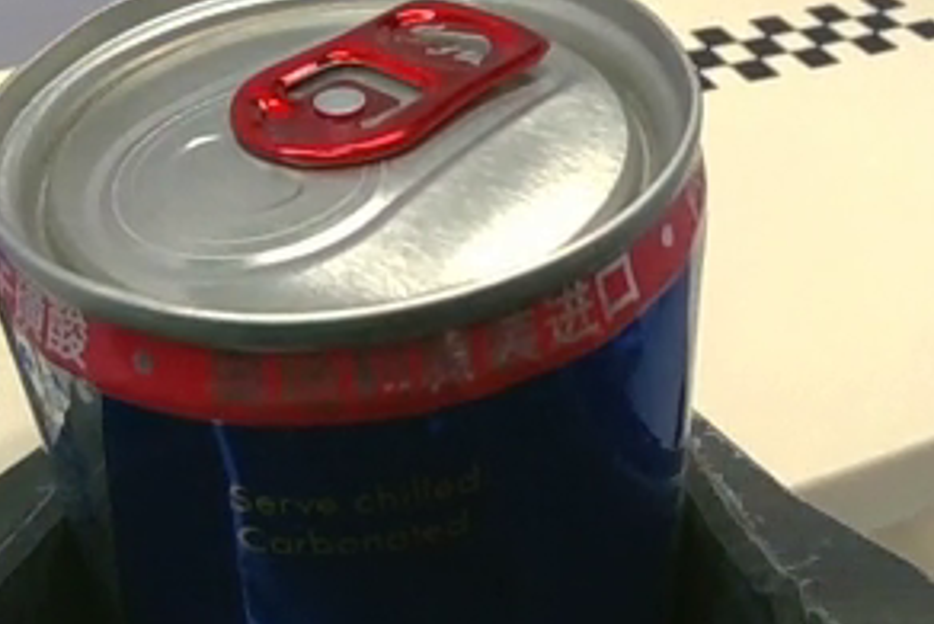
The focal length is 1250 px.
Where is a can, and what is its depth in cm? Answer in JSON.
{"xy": [343, 219], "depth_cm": 8.0}
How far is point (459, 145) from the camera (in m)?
0.086
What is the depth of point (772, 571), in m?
0.089
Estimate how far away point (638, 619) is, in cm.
9.9
